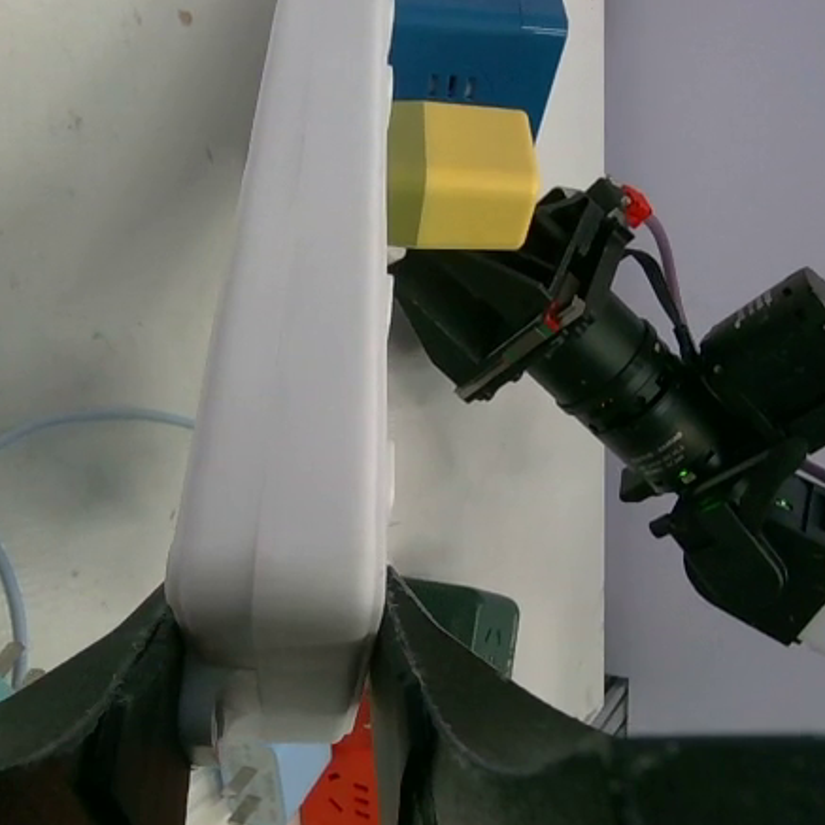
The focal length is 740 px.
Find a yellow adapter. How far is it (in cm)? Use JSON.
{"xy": [488, 214], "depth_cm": 21.3}
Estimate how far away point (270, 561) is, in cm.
10.5
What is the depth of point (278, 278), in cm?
13.3
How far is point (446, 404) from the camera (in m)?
0.443
